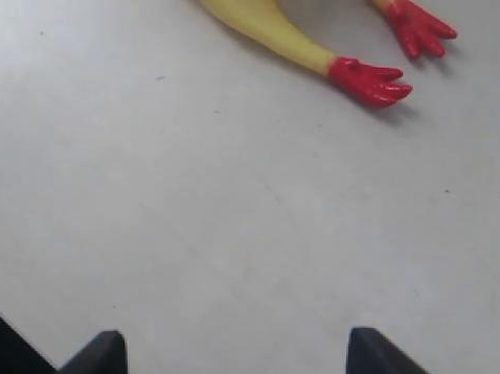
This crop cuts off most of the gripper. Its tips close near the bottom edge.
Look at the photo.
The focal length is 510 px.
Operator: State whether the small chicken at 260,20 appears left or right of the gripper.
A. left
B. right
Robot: B
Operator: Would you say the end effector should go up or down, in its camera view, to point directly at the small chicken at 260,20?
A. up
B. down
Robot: A
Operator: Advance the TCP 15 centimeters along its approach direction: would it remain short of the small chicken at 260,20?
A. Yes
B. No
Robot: A
